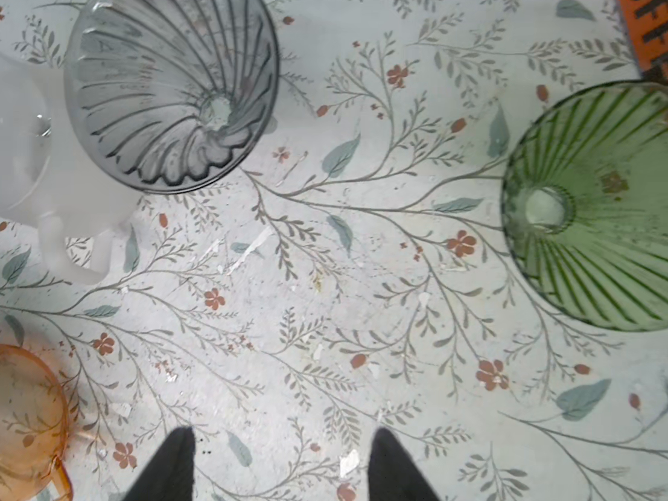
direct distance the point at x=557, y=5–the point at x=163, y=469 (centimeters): 29.9
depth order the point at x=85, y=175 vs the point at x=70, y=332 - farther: point at x=70, y=332
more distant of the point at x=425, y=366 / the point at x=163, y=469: point at x=425, y=366
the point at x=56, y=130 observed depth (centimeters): 18.6
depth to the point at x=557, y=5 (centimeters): 25.2
